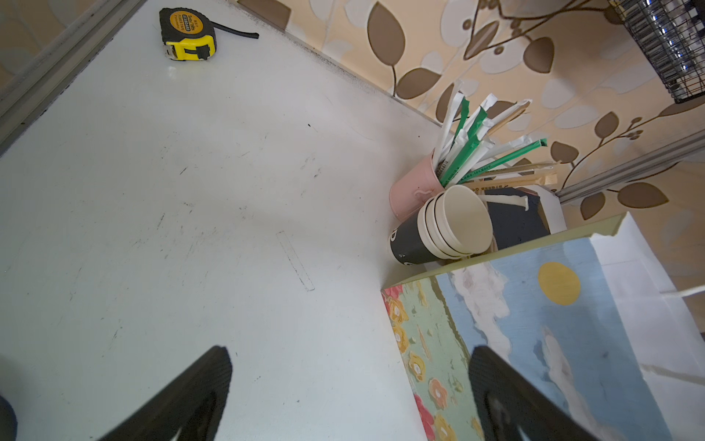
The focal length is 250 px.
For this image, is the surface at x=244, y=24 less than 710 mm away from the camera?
Yes
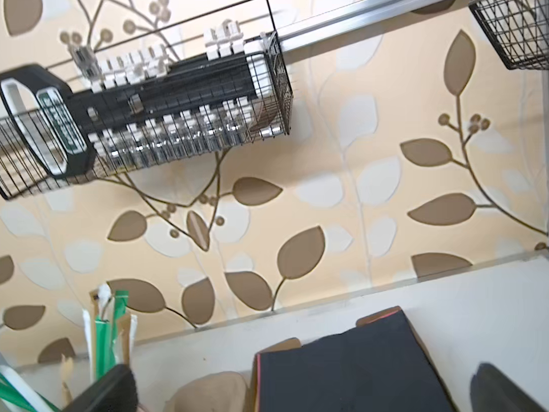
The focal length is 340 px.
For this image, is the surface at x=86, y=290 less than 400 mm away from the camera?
No
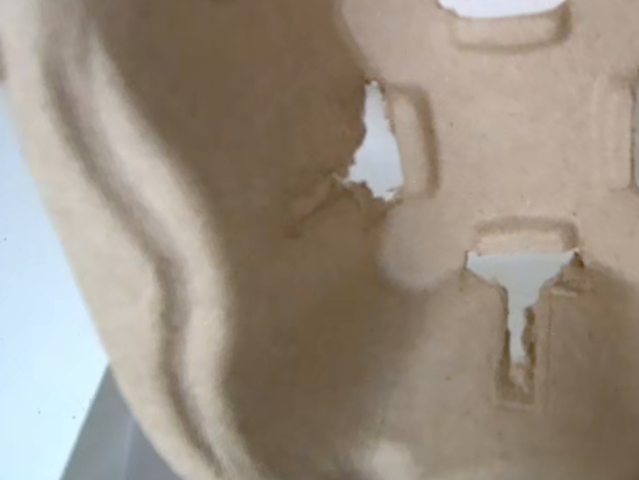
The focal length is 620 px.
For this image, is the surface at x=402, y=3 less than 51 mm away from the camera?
No
